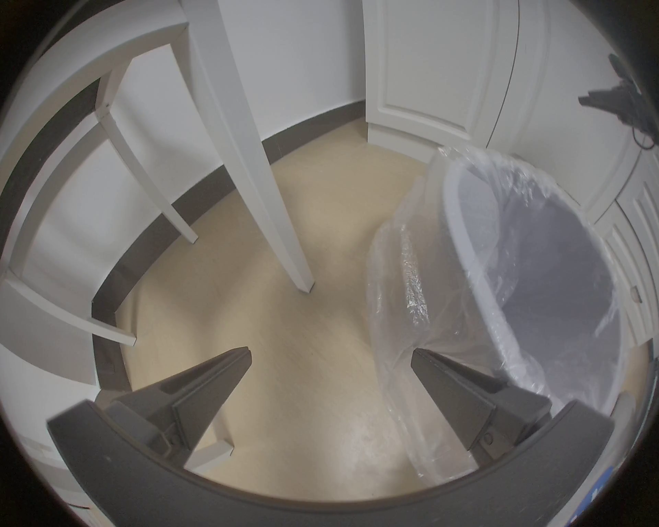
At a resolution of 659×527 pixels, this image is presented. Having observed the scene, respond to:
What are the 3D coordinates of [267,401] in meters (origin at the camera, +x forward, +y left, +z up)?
(0.231, 0.099, -0.219)

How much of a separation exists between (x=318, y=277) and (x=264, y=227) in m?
0.18

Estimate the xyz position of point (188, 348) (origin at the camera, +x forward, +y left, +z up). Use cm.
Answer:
(28.1, 28.5, -17.1)

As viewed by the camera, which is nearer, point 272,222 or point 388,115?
point 272,222

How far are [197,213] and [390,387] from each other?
2.143 ft

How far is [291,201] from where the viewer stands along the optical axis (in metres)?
0.46

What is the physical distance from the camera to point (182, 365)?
0.860 feet

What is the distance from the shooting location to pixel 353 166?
52.1cm

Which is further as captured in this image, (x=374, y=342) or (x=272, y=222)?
(x=374, y=342)

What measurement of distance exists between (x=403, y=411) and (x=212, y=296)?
0.41 m

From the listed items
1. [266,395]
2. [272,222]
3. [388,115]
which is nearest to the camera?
[272,222]

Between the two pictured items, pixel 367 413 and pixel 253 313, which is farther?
pixel 253 313

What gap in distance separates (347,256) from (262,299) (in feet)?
0.61

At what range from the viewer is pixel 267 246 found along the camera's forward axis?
388mm

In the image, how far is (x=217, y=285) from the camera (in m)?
0.35

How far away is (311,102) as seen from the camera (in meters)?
0.53

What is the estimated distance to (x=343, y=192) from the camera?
45.8 centimetres

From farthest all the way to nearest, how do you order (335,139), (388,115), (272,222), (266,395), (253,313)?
(335,139), (388,115), (253,313), (266,395), (272,222)

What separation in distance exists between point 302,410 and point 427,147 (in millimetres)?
735

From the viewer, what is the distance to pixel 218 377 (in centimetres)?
6.1

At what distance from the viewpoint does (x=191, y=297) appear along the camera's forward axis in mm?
339

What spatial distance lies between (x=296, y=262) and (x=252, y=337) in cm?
17.0

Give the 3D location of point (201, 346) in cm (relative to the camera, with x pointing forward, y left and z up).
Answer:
(28.3, 24.9, -16.0)
